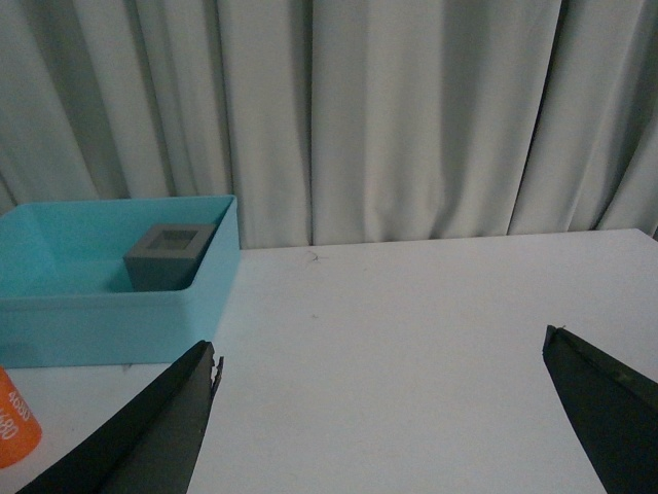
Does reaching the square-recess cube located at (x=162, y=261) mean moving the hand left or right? Left
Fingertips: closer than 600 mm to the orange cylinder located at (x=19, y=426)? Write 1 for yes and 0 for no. 1
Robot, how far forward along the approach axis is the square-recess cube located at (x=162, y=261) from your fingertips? Around 339 mm
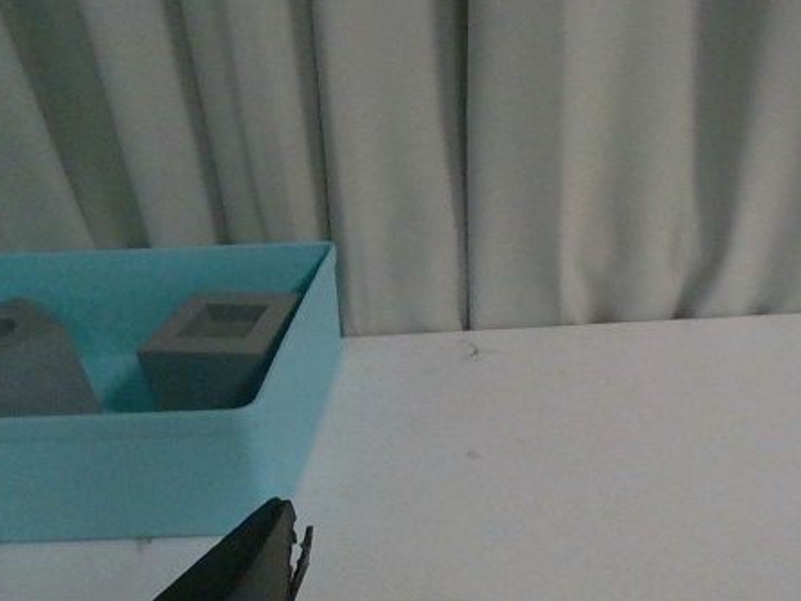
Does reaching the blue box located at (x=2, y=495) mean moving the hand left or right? Left
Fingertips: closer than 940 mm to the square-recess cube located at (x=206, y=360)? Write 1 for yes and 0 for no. 1
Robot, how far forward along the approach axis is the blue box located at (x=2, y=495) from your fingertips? Around 243 mm
